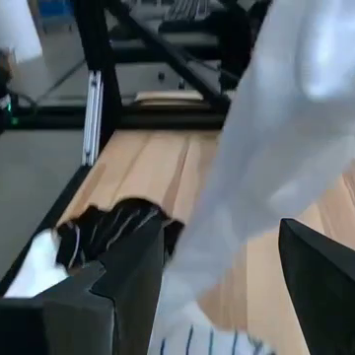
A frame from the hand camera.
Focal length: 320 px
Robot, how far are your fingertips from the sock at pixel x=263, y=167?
0.033 metres
